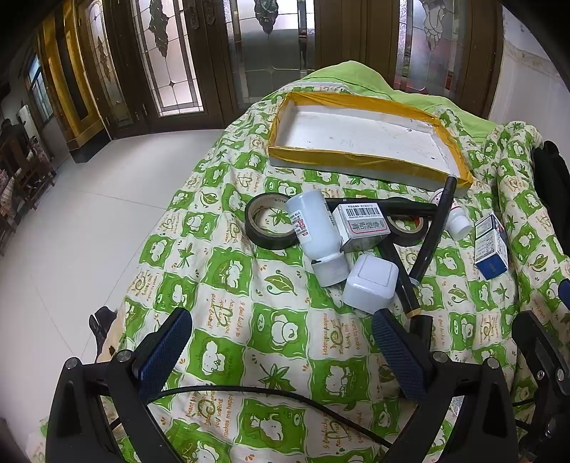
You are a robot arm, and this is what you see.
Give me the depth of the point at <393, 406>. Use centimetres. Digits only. 11.9
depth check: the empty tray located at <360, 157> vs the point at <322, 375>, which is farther empty tray located at <360, 157>
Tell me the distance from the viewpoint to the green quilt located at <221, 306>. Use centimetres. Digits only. 16.9
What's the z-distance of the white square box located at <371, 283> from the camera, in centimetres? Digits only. 15.2
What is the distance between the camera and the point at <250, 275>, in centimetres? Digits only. 18.0
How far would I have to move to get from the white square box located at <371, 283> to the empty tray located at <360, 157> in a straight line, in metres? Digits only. 0.157
